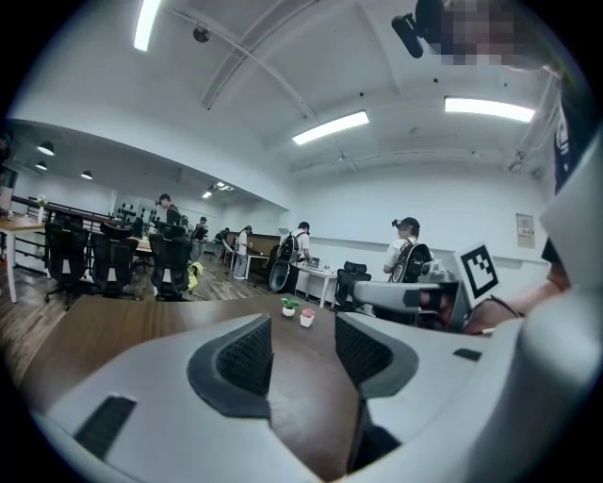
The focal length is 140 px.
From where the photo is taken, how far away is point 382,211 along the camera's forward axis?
8.111 feet

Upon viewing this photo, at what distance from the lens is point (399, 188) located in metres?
2.301

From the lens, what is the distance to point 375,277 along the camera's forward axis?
2.467 m

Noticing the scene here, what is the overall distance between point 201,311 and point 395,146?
332.8 cm

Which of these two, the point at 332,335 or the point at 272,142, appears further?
the point at 272,142

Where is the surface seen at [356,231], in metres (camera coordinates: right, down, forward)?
(1.064, -0.192, 2.751)

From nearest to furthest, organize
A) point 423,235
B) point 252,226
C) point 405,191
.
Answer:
point 423,235, point 405,191, point 252,226

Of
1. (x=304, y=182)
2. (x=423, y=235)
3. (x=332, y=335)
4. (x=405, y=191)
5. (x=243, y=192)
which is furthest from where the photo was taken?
(x=304, y=182)

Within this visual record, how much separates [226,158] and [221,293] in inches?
105.74

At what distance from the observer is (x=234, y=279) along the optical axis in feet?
11.704

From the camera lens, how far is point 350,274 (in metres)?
2.081

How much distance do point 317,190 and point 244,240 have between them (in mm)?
2410

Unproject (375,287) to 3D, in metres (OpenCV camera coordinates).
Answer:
(0.088, 0.057, 0.158)

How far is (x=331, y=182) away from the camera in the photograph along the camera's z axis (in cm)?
322.7

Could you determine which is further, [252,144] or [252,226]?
[252,226]

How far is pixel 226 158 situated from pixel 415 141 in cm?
355.4

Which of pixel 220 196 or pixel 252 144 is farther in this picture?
pixel 220 196

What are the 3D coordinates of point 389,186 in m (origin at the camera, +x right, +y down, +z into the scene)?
(1.676, -1.073, 2.423)

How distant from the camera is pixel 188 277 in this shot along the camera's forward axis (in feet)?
4.760

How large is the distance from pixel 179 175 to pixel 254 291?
5001 mm

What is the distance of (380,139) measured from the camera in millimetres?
2070

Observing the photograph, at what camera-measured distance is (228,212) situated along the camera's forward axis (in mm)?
5695

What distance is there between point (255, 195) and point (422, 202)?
3.392 m
